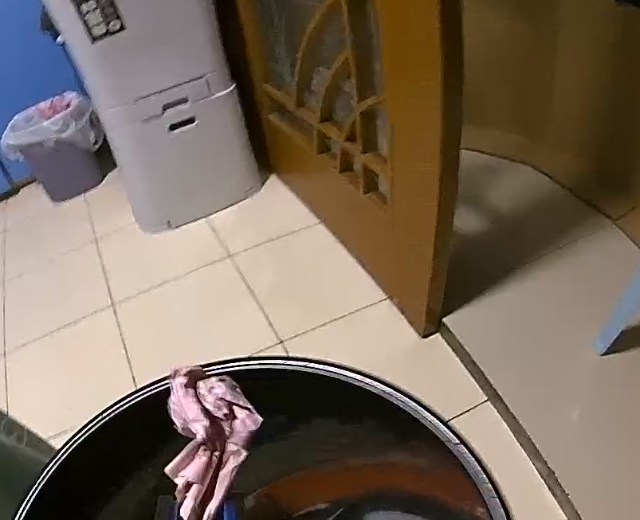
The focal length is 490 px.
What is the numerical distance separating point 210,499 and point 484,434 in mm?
772

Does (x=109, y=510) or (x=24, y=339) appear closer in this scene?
(x=109, y=510)

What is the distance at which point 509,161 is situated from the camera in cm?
135.7

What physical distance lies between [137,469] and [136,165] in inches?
40.86

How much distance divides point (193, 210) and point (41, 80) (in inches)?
29.77

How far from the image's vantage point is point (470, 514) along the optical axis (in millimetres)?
172

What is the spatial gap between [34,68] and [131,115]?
651mm

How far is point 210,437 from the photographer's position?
0.108 meters

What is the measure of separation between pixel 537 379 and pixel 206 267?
751 mm

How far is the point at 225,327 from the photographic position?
98.1 cm

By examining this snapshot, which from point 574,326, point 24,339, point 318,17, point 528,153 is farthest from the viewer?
point 528,153

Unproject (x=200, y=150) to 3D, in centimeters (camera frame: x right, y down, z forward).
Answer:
(-27.9, -27.9, 117.3)

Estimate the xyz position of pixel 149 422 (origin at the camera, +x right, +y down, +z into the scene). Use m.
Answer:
(-0.080, 0.076, 0.211)

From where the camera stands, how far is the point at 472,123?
148.3 cm

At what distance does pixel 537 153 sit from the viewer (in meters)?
1.347

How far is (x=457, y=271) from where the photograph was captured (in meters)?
1.022

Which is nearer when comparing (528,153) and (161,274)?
(161,274)

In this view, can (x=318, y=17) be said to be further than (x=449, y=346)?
No

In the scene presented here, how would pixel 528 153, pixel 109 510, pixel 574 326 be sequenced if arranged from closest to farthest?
1. pixel 109 510
2. pixel 574 326
3. pixel 528 153

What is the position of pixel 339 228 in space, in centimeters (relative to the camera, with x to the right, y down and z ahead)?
(4.5, -7.4, 113.0)

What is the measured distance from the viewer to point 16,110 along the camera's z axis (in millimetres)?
1384

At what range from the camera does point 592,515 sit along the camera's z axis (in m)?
0.630

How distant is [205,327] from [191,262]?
21.9 cm
